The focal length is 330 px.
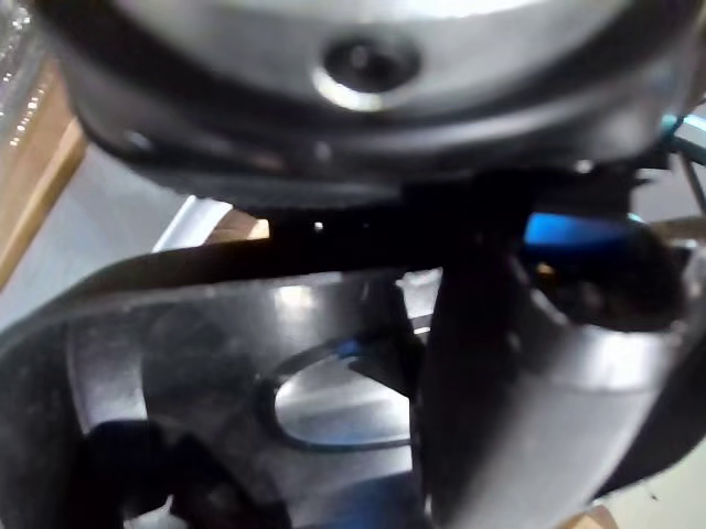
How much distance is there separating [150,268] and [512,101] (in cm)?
7.9

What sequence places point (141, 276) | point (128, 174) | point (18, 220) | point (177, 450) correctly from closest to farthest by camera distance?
point (141, 276), point (177, 450), point (128, 174), point (18, 220)

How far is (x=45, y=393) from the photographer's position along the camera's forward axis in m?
0.07

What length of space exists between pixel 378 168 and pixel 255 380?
0.10m

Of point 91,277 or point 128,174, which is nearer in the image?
point 91,277

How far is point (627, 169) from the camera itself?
0.215 feet

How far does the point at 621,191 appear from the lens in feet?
0.22

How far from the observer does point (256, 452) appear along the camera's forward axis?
0.450 ft

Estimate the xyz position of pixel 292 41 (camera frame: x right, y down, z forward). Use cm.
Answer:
(-0.9, -2.8, 3.9)

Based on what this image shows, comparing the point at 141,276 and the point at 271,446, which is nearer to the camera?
the point at 141,276

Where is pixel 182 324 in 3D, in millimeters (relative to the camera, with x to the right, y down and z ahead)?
(-60, 14, 108)

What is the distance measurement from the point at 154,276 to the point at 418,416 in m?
0.07

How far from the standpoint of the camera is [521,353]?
0.04m

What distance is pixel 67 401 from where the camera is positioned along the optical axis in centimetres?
8.0

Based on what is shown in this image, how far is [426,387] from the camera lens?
0.06 m

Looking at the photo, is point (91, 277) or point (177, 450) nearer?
point (91, 277)

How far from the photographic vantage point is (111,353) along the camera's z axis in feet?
0.33

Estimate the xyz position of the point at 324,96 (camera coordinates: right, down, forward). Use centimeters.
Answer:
(-0.5, -2.4, 4.3)

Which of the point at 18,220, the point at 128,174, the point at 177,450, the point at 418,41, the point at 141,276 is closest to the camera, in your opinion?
the point at 418,41

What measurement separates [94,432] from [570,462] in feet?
0.37

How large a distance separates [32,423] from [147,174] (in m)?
0.06

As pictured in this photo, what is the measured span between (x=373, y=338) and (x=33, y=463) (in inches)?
3.25

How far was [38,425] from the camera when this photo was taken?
6.6 cm
